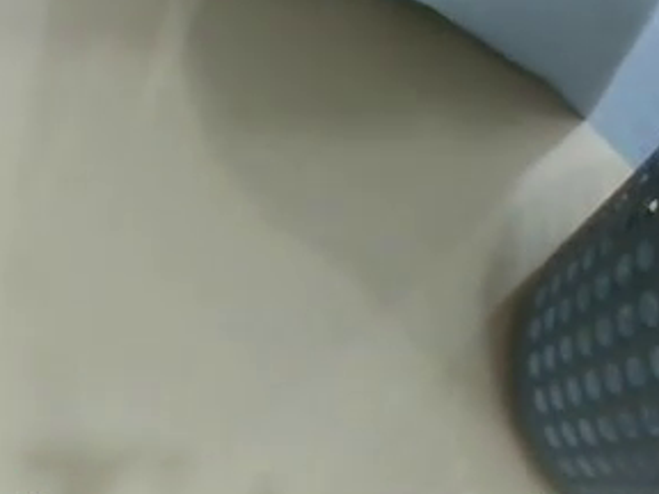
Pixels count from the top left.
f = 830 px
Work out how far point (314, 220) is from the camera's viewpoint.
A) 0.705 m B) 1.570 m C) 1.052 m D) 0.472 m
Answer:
D) 0.472 m
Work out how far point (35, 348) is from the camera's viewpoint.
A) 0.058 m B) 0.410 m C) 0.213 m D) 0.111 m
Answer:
B) 0.410 m
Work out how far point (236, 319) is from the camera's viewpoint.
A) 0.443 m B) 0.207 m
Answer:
A) 0.443 m
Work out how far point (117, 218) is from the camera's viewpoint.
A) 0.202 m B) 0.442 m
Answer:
B) 0.442 m
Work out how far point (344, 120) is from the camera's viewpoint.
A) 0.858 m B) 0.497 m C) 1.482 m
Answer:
B) 0.497 m
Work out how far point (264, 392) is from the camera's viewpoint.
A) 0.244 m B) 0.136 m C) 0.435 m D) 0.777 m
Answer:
C) 0.435 m
